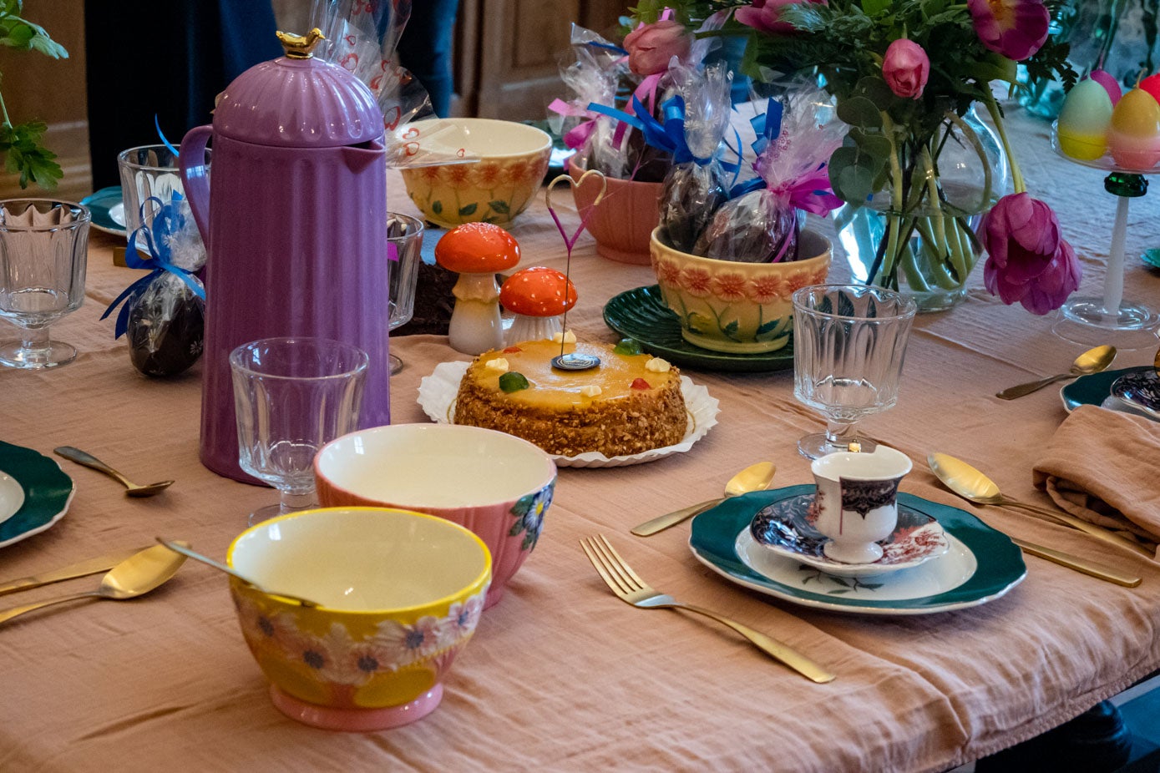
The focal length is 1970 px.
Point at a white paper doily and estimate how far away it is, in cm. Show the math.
Pixel: (692, 394)
Opposite edges: (419, 396), (704, 433)
Span in the image = sqrt((704 - 419)^2 + (433 - 396)^2) = 287 px
Physical span: about 20.7 cm
Distance from the camera = focal length * physical span / span in the image = 1970 * 20.7 / 287 = 142.1 cm
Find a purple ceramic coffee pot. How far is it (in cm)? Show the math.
Pixel: (291, 225)
Opposite edges: (250, 479), (301, 37)
Span in the image = sqrt((301 - 250)^2 + (479 - 37)^2) = 445 px
Physical span: about 28.4 cm
Distance from the camera = focal length * physical span / span in the image = 1970 * 28.4 / 445 = 125.7 cm
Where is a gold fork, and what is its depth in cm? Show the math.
Pixel: (664, 602)
Opposite edges: (580, 546), (831, 680)
Span in the image = sqrt((831 - 580)^2 + (680 - 546)^2) = 285 px
Physical span: about 16.7 cm
Distance from the camera = focal length * physical span / span in the image = 1970 * 16.7 / 285 = 115.4 cm
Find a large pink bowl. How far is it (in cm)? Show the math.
Pixel: (447, 482)
Opposite edges: (321, 450), (546, 507)
Span in the image = sqrt((546 - 321)^2 + (507 - 450)^2) = 232 px
Physical span: about 13.8 cm
Distance from the camera = focal length * physical span / span in the image = 1970 * 13.8 / 232 = 117.2 cm
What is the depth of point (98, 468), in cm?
128.5
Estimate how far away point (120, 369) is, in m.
1.468
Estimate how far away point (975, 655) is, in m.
1.111
